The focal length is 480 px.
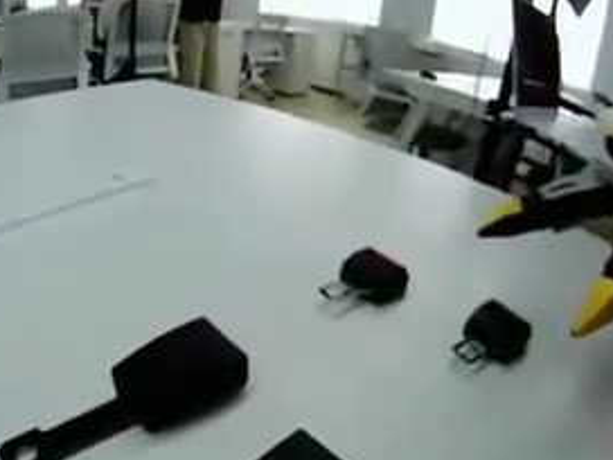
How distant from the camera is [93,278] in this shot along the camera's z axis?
0.36 meters

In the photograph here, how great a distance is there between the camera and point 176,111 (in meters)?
0.88

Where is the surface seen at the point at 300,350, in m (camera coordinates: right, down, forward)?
(-0.003, 0.085, 0.328)

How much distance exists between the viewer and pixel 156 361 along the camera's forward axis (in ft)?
0.85

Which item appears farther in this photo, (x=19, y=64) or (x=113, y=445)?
(x=19, y=64)

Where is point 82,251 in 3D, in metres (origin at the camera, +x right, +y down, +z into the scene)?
(-0.202, 0.017, 0.397)

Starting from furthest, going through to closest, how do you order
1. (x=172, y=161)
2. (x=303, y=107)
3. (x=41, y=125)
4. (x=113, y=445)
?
(x=303, y=107) → (x=41, y=125) → (x=172, y=161) → (x=113, y=445)

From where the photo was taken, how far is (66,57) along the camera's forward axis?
2.25 meters

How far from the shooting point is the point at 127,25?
7.993 ft

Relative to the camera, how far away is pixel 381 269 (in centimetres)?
39.9

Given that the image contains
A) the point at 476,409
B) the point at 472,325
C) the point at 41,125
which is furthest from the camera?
the point at 41,125

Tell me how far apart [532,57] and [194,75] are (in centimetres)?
292.7

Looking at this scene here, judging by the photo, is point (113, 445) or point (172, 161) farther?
point (172, 161)

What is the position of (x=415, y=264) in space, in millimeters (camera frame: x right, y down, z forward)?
(110, 34, 467)

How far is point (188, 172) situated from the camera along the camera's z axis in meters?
0.60

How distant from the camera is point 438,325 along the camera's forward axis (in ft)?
1.25

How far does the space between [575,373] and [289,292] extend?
26.0 centimetres

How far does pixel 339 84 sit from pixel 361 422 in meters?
4.96

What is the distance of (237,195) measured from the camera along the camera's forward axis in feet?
1.82

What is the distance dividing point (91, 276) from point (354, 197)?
0.34 metres

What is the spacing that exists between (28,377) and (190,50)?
133.28 inches

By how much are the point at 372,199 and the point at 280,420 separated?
1.259 feet

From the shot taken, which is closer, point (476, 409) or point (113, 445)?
point (113, 445)
